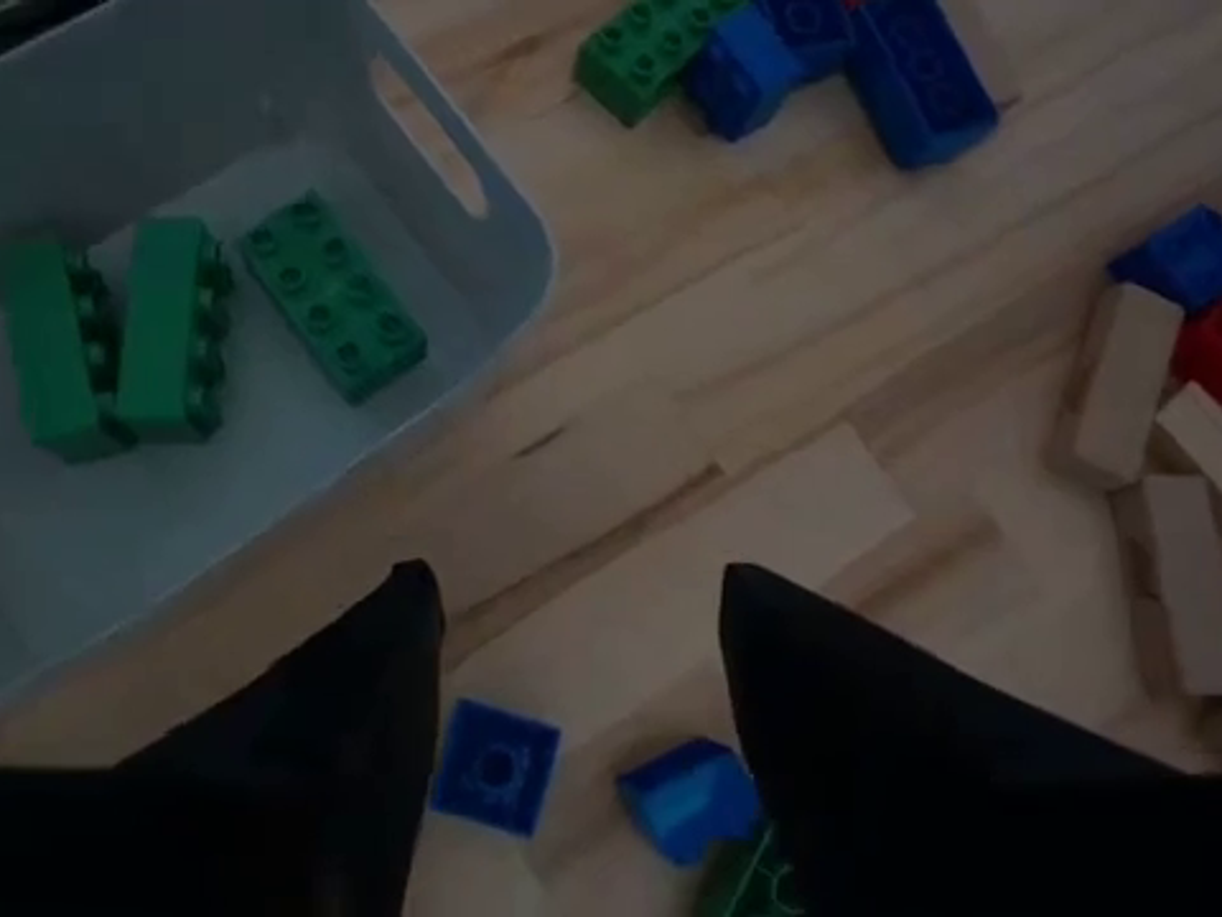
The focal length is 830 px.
| true width of the green studded brick seen at column 360, row 332 | 0.03 meters |
| farther one between the small blue brick seen at column 1190, row 263 and the green studded brick seen at column 360, row 332 | the small blue brick |
| the grey bin depth value | 0.26 meters |
| Euclidean the small blue brick seen at column 1190, row 263–the grey bin seen at column 189, row 105 | 0.36 meters |
| length (the green studded brick seen at column 360, row 332) | 0.07 meters |
